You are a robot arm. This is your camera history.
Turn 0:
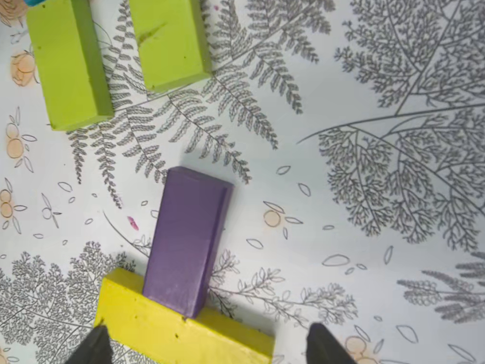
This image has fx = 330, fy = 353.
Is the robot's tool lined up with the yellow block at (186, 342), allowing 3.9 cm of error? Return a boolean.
False
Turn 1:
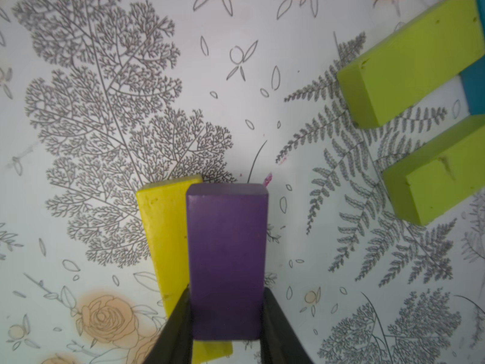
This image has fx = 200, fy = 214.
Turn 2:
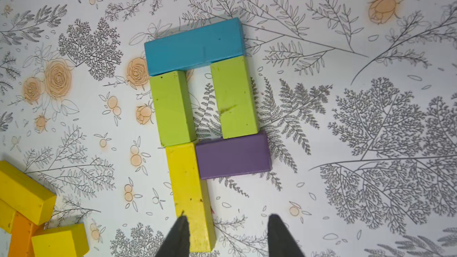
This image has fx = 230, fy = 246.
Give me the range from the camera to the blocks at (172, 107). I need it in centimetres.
20.1
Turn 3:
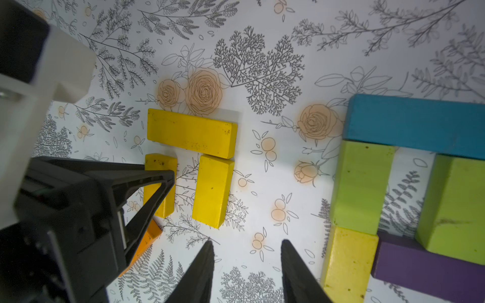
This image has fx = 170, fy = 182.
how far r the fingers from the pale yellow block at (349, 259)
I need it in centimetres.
8.8
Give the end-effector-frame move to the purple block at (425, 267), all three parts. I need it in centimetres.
12.1 right; 2.8 down; 0.8 forward
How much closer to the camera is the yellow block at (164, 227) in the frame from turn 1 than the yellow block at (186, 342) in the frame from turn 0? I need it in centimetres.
6.5
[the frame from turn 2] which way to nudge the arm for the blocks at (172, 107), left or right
left
